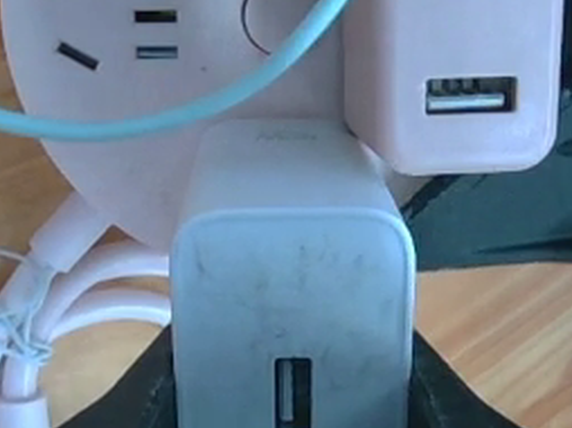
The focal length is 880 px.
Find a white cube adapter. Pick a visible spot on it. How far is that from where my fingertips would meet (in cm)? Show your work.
Where the fingertips would meet: at (294, 355), depth ≈ 14.9 cm
White cube adapter: at (293, 255), depth ≈ 11.0 cm
Forward = object depth - fingertip depth = 11.0 - 14.9 = -3.9 cm
Right of the fingertips ≈ 0.0 cm
Down from the fingertips ≈ -1.8 cm
Straight-line distance = √(forward² + right² + down²) = √((-3.9)² + 0.0² + (-1.8)²) = 4.3 cm
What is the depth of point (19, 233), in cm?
19.4
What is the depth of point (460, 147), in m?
0.118
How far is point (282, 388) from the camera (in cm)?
11.6
